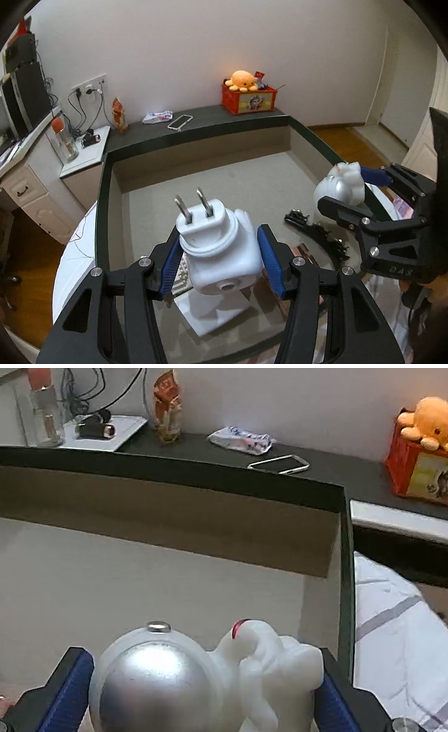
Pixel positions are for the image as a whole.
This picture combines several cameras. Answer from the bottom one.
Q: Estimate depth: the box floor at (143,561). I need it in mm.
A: 243 mm
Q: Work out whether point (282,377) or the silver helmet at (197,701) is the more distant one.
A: Point (282,377)
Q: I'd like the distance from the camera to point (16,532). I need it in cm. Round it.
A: 26 cm
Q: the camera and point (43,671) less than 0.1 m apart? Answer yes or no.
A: No
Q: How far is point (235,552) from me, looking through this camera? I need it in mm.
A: 248 mm
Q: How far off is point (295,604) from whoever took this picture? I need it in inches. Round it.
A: 9 in
